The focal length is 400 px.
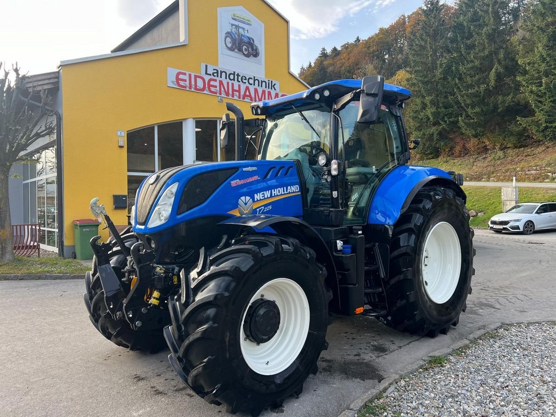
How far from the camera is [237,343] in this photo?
8.62ft

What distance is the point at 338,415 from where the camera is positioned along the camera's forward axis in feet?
8.91

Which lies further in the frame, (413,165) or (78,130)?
(78,130)

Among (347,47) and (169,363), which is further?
(347,47)

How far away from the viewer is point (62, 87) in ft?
32.0

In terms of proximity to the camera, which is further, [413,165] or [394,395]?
[413,165]

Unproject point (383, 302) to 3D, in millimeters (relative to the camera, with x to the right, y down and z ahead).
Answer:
(1067, 946, 4023)

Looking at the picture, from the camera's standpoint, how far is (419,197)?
4270mm

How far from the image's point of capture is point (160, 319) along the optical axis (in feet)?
10.5

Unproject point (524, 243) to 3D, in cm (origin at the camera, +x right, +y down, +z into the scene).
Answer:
(836, 117, 1355)

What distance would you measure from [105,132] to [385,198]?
8.70m

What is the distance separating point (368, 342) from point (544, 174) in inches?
1083

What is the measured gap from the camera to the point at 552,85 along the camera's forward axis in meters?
28.7

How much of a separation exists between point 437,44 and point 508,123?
1184 cm

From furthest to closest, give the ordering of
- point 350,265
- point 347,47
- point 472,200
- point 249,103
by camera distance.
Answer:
point 347,47
point 472,200
point 249,103
point 350,265

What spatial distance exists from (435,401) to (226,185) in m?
2.27

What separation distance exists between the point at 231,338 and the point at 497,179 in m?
30.9

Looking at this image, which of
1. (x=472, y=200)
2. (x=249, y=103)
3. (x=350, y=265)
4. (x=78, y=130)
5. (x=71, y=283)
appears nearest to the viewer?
(x=350, y=265)

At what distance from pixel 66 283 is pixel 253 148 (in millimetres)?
5073

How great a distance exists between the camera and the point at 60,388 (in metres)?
3.24

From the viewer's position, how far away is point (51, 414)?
2.83m

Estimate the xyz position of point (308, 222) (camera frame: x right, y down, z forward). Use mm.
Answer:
(299, 139, 3930)

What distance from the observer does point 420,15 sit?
52.4 meters
